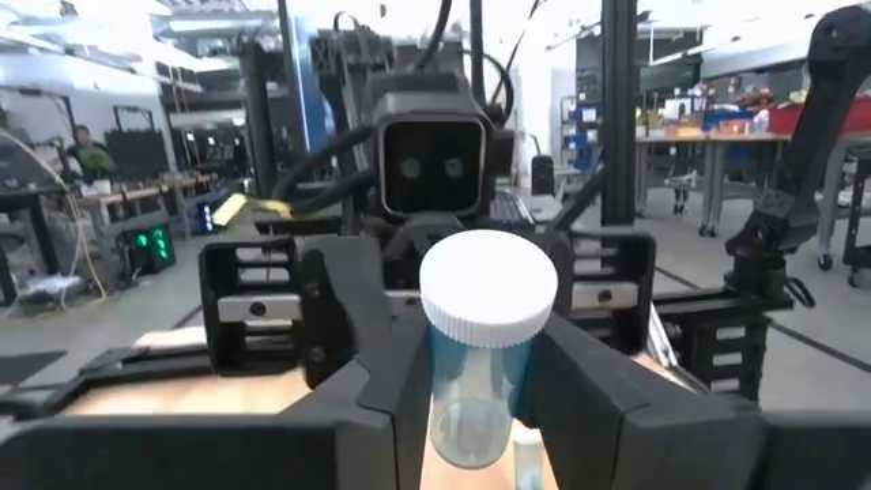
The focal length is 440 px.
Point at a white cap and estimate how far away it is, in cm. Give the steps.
Position in the image: (487, 272)
Edge pixels: (421, 289), (555, 289)
Size in pixels = 555 − 421 = 134 px
Physical size ≈ 2.5 cm
Depth = focal length × physical size ÷ size in pixels = 440 × 2.5 ÷ 134 = 8.2 cm
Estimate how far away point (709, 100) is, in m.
4.570
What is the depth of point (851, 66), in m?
0.553
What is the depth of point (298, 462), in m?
0.036
